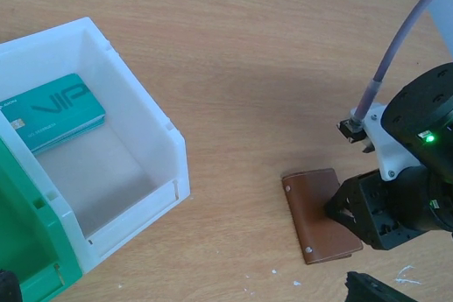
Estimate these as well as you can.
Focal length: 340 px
From the camera's perspective, should a hand pushing the teal card at <49, 115> sideways toward the gripper start on its right or left side? -> left
Swinging the camera right or left: which one points it more away from the box at <111, 180>? -> right
Looking at this photo's reflection in a mirror, which side of the picture is the teal card at <49, 115> on, left or right? -> right
